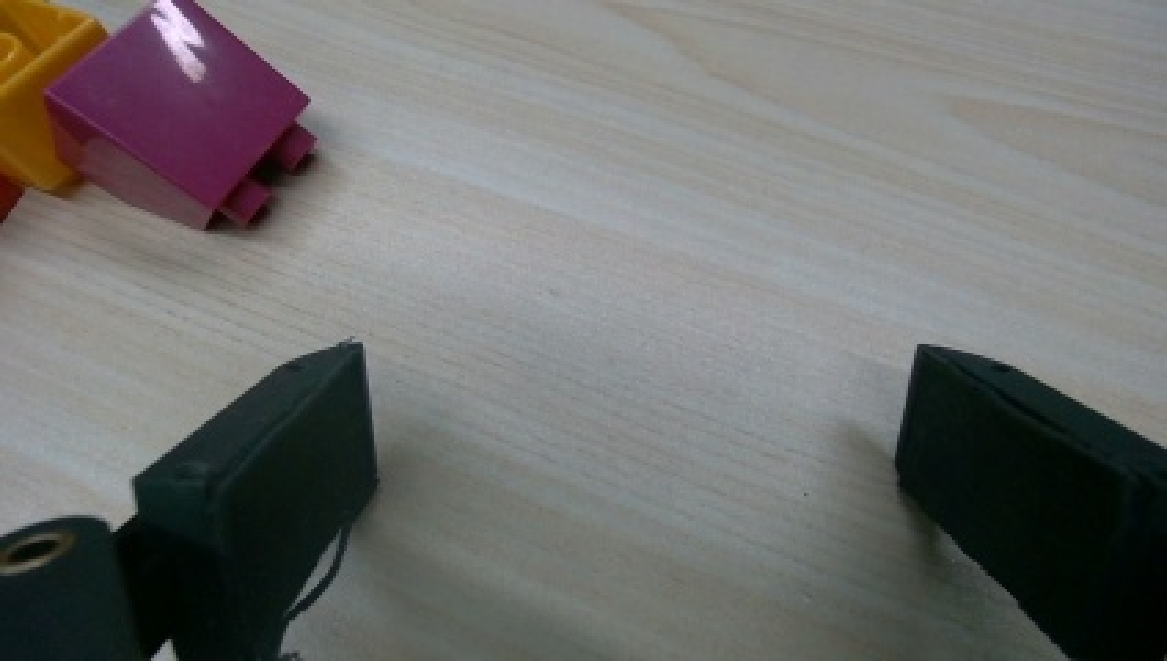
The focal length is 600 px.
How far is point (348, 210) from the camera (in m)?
0.13
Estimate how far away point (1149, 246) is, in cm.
12.3
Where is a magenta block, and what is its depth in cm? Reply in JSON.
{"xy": [177, 111], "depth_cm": 10.8}
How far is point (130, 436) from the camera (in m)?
0.10
